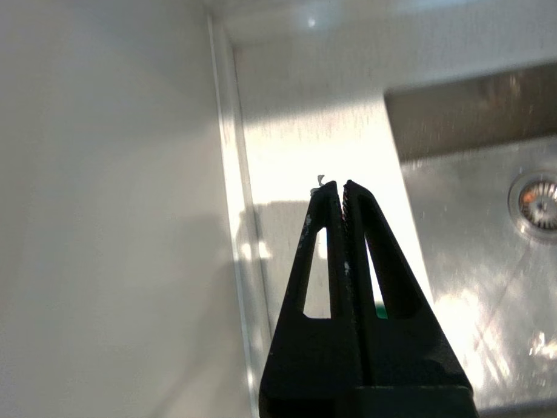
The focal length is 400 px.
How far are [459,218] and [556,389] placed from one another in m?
0.26

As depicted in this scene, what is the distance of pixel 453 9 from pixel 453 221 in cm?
29.1

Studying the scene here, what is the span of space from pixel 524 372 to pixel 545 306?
0.316ft

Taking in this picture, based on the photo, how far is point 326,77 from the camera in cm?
42.7

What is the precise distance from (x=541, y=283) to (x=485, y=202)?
139 millimetres

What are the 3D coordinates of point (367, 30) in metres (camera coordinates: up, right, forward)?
(0.199, 0.100, 0.437)

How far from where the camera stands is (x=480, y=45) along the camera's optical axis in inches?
16.39

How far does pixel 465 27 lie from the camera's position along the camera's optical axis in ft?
1.40

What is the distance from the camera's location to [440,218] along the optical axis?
58.1 cm

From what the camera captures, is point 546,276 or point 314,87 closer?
point 314,87

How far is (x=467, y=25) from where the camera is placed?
0.43 m

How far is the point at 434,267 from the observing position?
0.57 m

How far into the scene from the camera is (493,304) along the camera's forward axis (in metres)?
0.54

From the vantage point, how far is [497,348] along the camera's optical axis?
52.2 cm

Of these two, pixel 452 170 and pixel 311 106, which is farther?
pixel 452 170

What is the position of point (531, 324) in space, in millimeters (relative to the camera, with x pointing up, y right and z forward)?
(-161, 354, 524)

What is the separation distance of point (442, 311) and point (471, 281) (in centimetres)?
6.2

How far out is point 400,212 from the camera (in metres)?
0.37

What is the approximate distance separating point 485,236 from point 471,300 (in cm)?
9.6

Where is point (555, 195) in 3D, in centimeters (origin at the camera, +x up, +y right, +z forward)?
(2.0, 41.8, 56.3)
